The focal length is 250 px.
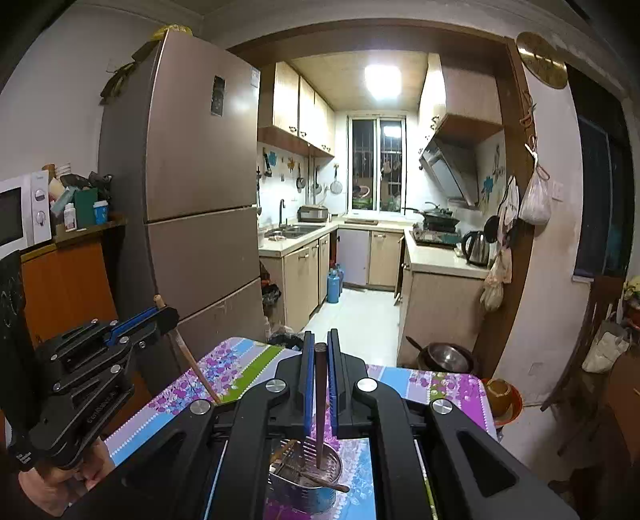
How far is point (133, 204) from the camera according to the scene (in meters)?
0.61

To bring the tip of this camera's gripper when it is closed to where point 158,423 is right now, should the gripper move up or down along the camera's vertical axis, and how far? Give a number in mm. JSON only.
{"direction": "down", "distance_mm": 293}

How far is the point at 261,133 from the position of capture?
1.69 meters

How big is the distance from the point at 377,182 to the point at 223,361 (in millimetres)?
3048

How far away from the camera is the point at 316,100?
2.13 metres

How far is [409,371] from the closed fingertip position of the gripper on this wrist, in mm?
566

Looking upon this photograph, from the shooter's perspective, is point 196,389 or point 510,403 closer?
point 196,389

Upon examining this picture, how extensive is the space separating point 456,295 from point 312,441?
1.29 m

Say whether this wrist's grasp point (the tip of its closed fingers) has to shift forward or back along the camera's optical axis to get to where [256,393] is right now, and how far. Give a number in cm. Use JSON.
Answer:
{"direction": "back", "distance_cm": 5.4}

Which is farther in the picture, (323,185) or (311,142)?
(323,185)

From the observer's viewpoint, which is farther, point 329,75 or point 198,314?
point 329,75

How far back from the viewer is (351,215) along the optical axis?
3245mm

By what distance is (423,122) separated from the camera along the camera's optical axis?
195.4 centimetres

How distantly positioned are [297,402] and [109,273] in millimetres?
1243

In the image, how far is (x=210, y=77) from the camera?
62.4 centimetres

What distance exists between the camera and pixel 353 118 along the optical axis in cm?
284.2

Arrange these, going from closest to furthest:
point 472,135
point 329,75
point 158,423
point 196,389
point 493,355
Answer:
point 158,423, point 196,389, point 493,355, point 472,135, point 329,75

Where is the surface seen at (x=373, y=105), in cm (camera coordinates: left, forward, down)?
(-69.0, 252.1, -208.6)

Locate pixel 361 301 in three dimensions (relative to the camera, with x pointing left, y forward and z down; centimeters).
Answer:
(-47.2, 266.8, 32.1)

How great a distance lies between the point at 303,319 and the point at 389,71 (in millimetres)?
2350

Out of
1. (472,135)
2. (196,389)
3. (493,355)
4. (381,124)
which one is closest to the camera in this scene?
(196,389)

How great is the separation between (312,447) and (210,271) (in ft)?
2.46

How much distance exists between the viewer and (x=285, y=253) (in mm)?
1604

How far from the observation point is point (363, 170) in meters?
3.08

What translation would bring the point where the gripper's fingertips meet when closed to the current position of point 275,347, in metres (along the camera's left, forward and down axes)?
(0.129, 0.577, 0.187)

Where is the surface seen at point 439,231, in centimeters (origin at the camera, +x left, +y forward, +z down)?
(-95.3, 176.8, -32.4)

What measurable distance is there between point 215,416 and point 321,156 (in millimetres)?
3302
